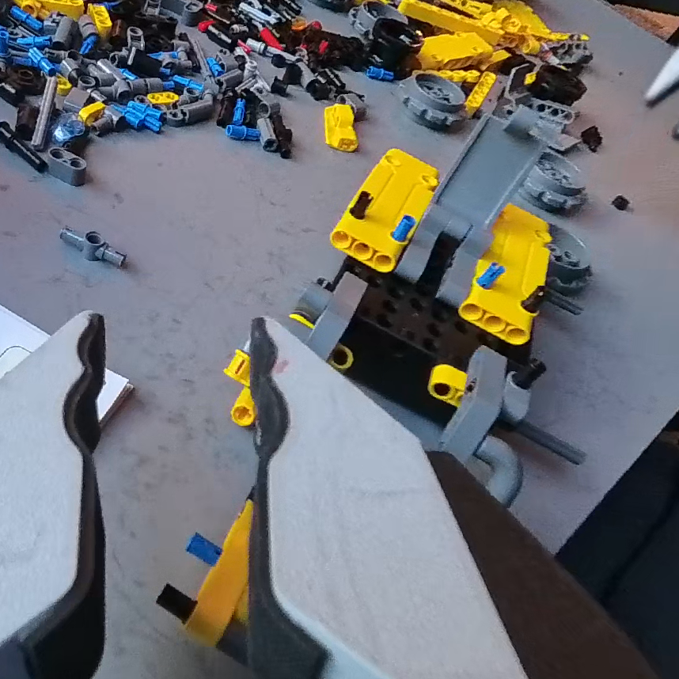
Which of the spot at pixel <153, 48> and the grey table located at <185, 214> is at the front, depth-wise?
The grey table located at <185, 214>.

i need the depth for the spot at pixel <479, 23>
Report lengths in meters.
0.466 meters.

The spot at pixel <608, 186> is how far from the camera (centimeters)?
41.4 centimeters.

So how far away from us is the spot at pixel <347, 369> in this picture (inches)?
8.4 inches.

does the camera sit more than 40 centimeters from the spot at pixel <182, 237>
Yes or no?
No.

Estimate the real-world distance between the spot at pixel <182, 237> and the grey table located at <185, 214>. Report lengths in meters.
0.015 meters.

